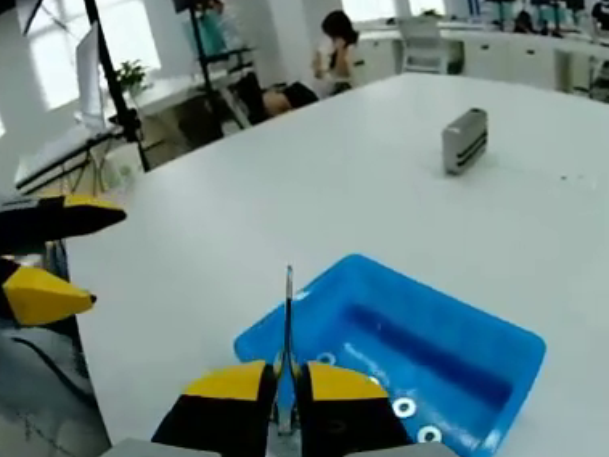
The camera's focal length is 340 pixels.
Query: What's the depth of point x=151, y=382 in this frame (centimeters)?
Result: 24.6
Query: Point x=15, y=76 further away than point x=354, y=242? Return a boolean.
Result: True
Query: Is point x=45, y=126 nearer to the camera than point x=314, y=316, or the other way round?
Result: point x=314, y=316
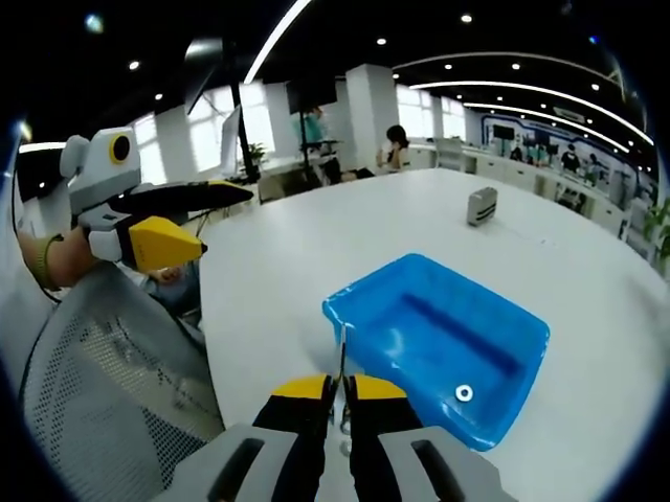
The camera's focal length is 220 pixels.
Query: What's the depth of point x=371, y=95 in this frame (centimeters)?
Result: 292.0
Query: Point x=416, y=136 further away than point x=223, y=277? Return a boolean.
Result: True
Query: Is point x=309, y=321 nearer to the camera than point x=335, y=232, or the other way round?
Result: point x=309, y=321
